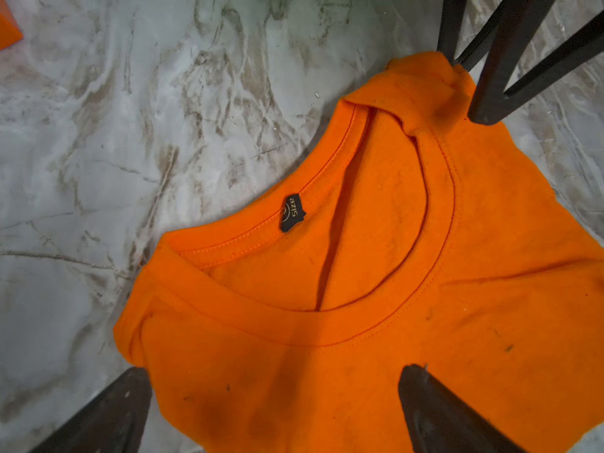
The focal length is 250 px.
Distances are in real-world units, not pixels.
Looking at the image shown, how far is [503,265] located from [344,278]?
9.9 cm

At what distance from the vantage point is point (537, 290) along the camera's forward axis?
6.52 inches

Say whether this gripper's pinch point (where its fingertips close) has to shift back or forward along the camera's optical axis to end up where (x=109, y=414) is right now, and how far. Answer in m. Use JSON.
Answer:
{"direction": "back", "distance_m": 0.030}

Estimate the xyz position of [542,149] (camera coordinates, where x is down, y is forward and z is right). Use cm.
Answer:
(-5.0, 19.6, 16.6)

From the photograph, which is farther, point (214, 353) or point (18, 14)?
point (18, 14)

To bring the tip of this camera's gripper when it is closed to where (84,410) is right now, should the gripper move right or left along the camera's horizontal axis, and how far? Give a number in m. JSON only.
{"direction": "left", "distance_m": 0.050}

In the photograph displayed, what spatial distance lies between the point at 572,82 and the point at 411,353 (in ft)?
0.715

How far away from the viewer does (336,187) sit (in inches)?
6.29

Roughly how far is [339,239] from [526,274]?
0.117 m

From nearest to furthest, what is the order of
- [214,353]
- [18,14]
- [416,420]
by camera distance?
[416,420] → [214,353] → [18,14]

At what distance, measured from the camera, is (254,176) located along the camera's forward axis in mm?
163

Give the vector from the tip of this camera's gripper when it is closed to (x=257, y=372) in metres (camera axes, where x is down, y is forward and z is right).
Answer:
(0.020, 0.040, -0.015)

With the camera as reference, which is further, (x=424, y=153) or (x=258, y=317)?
(x=424, y=153)

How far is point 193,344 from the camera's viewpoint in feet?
0.429

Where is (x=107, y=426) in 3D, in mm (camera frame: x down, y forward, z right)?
(52, 63, -54)

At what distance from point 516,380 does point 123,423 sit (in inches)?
8.01

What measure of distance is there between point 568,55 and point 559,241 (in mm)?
102

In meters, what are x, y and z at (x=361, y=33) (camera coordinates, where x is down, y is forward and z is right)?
(-0.127, 0.187, 0.040)

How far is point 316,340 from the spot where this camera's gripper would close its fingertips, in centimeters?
4.8

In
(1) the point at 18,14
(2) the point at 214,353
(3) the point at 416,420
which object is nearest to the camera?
(3) the point at 416,420

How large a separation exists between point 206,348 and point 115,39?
0.195 meters

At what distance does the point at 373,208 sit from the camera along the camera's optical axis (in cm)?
15.4

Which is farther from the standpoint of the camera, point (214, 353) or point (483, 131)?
point (483, 131)

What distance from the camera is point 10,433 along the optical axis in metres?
0.125

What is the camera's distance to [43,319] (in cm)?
13.4

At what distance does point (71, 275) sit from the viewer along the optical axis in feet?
0.458

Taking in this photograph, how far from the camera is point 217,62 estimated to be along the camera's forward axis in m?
0.169
